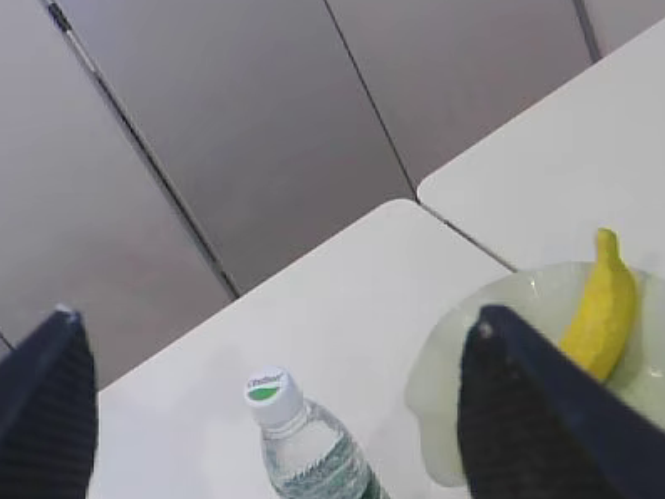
Can you measure the point at x=580, y=230 to the bottle at x=329, y=479?
Answer: 37 centimeters
Can you measure the point at x=0, y=352 to the point at x=164, y=41?
Answer: 60 centimeters
Can you measure the point at x=37, y=91 to the point at x=510, y=327?
Answer: 122 centimeters
Can you measure the point at x=181, y=123 to the point at x=505, y=61?
Answer: 63 centimeters
Checking: how far is the bottle at x=329, y=479 from my camera right now?
Answer: 54 centimeters
Which is at a greater distance from the camera, the point at x=37, y=91 or the point at x=505, y=61?
Answer: the point at x=505, y=61
